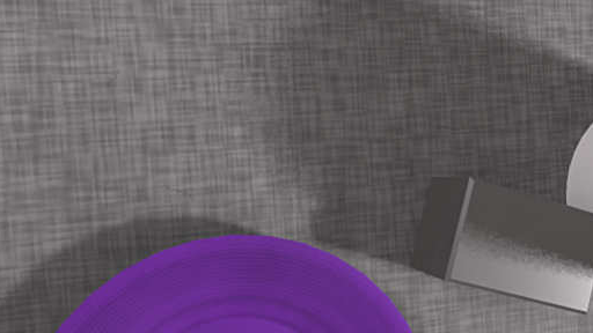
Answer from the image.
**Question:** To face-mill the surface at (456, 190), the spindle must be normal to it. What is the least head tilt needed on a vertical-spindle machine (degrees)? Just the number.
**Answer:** 90

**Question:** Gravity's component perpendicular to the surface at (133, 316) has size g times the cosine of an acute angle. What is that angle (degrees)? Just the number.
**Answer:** 17

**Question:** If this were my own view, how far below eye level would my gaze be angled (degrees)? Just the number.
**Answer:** 78

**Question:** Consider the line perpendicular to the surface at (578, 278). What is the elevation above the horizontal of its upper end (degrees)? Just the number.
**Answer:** 90

